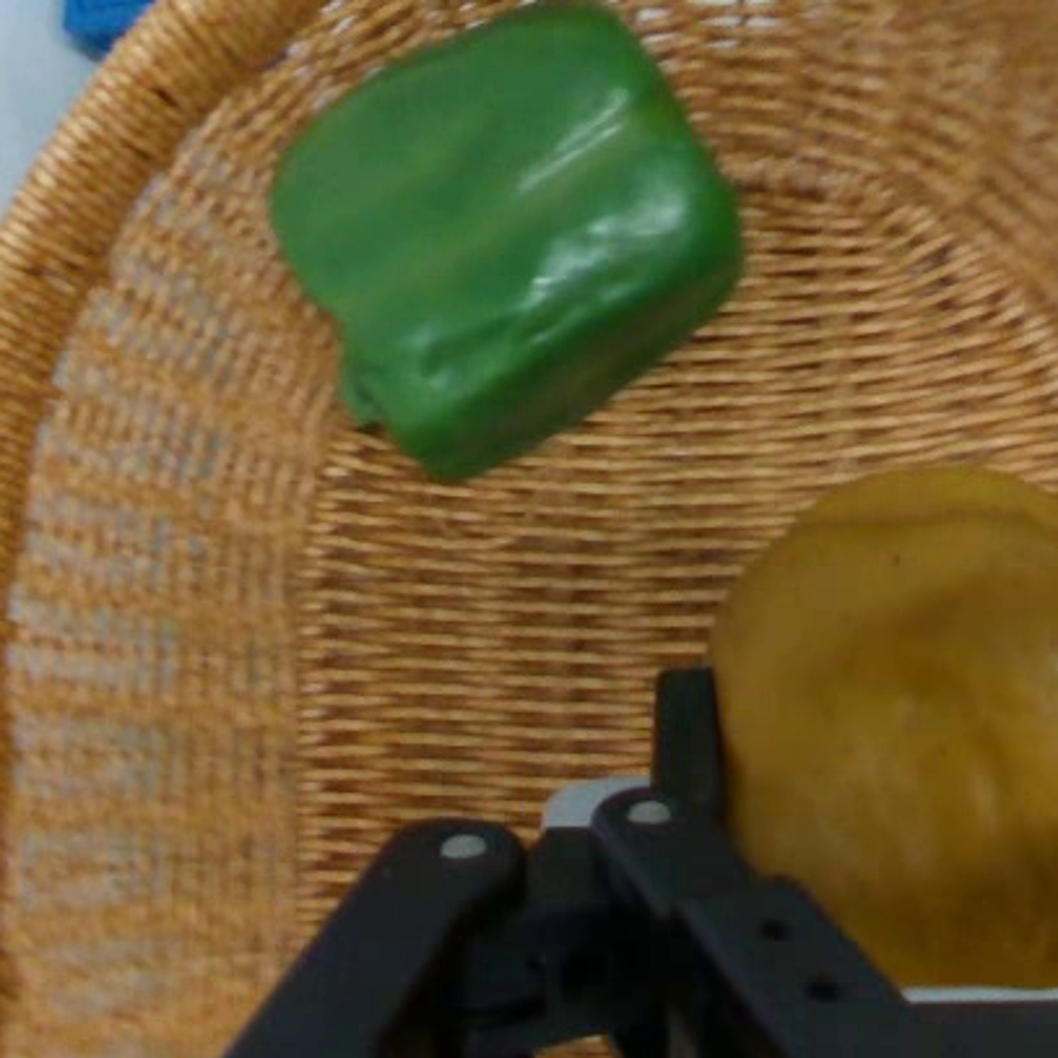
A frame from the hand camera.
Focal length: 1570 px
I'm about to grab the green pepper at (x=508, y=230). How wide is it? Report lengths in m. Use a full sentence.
Measured across, the green pepper at (x=508, y=230) comes to 0.071 m.
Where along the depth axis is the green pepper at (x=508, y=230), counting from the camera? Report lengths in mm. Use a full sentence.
The green pepper at (x=508, y=230) is at a depth of 274 mm.
